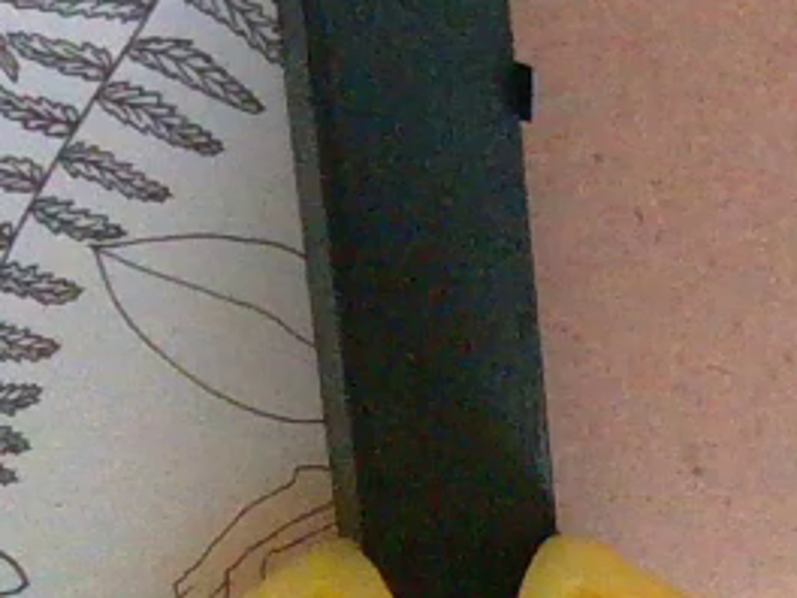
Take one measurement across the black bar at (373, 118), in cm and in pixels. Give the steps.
Physical span ≈ 1.7 cm
Edges: (297, 126), (514, 104)
Span in the image = √((514 − 297)² + (126 − 104)²) = 218 px
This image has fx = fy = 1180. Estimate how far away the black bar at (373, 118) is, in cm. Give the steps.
Depth = focal length × physical span / span in the image = 1180 × 1.7 / 218 = 9.2 cm
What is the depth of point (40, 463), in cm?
9.5
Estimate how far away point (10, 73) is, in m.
0.092
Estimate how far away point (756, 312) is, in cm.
11.1
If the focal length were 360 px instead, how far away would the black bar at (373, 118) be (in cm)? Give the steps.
Depth = focal length × physical span / span in the image = 360 × 1.7 / 218 = 2.8 cm
